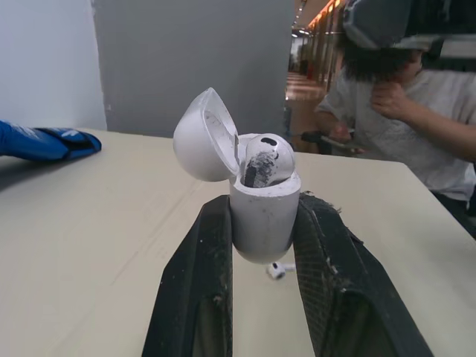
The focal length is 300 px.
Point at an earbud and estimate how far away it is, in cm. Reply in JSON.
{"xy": [270, 154], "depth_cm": 8.3}
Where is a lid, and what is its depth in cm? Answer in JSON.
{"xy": [205, 135], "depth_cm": 7.4}
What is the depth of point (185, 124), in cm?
7.6
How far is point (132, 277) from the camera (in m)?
0.277
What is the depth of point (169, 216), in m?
0.377
